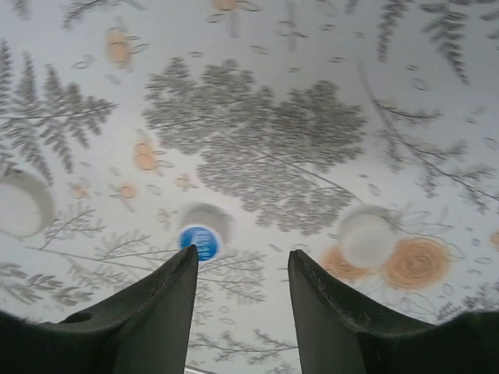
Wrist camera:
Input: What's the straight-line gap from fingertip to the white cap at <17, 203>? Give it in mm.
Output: 169 millimetres.
